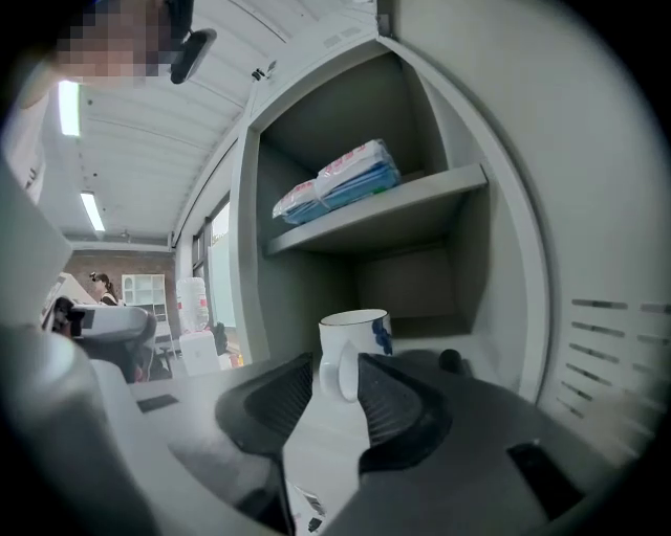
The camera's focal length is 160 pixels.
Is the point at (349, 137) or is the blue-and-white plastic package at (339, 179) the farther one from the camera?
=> point at (349, 137)
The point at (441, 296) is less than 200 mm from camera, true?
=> no
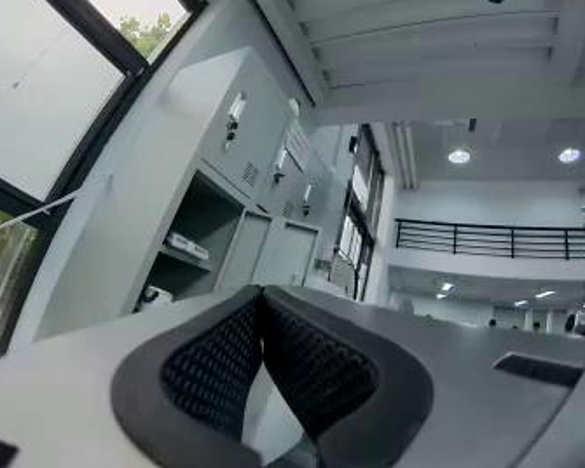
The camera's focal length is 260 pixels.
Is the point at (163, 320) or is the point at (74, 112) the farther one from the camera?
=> point at (74, 112)
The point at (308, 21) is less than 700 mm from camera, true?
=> no
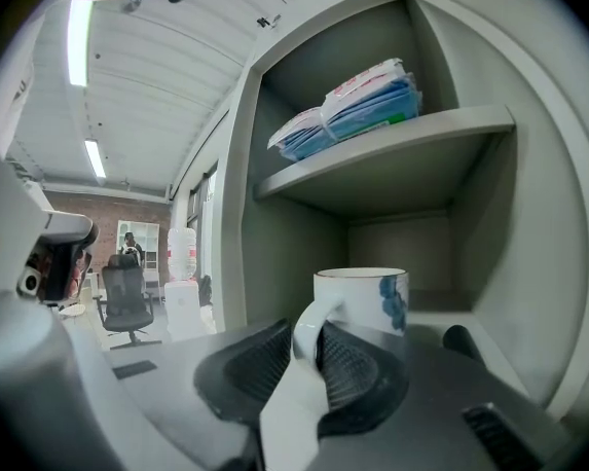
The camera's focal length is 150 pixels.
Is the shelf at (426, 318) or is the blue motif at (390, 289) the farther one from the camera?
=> shelf
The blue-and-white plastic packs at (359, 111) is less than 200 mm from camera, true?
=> yes
